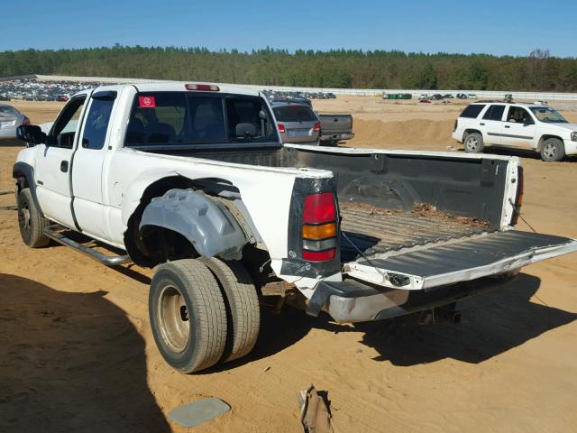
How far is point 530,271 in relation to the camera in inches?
272

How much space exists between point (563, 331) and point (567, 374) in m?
0.90

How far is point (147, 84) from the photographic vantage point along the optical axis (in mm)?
5430

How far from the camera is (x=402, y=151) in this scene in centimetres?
539

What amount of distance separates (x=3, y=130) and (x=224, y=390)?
18.4 meters

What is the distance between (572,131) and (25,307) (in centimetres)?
1702

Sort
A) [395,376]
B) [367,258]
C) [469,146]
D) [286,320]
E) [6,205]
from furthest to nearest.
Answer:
[469,146] → [6,205] → [286,320] → [395,376] → [367,258]

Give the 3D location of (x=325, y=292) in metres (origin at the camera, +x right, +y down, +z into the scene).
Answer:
(0.22, 0.45, 3.41)

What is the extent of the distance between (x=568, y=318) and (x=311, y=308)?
3270 mm

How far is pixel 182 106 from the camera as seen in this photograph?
5504 millimetres

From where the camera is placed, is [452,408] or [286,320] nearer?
[452,408]

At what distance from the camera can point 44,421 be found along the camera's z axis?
3.55 meters

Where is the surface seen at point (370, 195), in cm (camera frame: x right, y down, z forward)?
(81, -21, 567)

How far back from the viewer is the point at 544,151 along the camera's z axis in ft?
59.6

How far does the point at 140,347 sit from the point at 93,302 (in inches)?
47.5

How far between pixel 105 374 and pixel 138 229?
1211 millimetres

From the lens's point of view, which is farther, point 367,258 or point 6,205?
point 6,205

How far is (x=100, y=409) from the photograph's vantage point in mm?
3725

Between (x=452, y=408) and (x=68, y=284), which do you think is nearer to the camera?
(x=452, y=408)

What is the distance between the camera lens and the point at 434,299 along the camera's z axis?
12.6ft

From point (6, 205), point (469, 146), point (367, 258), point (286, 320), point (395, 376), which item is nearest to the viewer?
point (367, 258)

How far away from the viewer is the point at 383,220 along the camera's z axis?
5.03m

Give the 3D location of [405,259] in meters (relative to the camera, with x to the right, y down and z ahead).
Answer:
(0.75, 0.28, 3.71)
